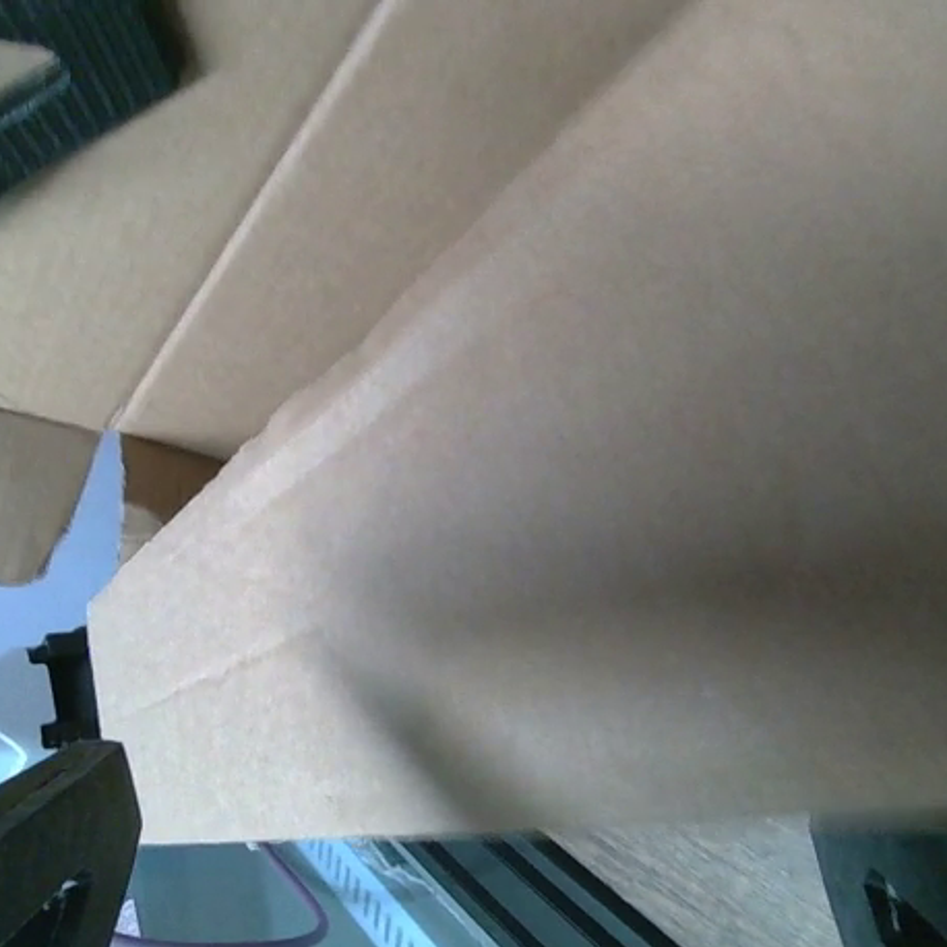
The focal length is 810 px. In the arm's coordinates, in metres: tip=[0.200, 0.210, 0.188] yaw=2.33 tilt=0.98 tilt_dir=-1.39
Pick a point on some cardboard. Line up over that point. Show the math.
Cardboard: at (708, 501)
Spot straight below the gripper: (496, 782)
Gap right in the picture ≈ 0.031 m
Gap up in the picture ≈ 0.034 m
Picture right, in the arm's axes = (cos(yaw), sin(yaw)) = (cos(2.33), sin(2.33)) = (-0.688, 0.725)
Picture up, in the arm's axes = (-sin(yaw), cos(yaw)) = (-0.725, -0.688)
Move = gap right × picture right + gap up × picture up = 0.031 × (-0.688, 0.725) + 0.034 × (-0.725, -0.688) = (-0.046, -0.001) m
Target = tip + move = (0.200, 0.210) + (-0.046, -0.001) = (0.154, 0.209) m
Distance to move = √((-0.046)² + (-0.001)²) = 0.046 m
Lined up before the move (within 0.02 m)? 0.046 ≥ 0.02, so no
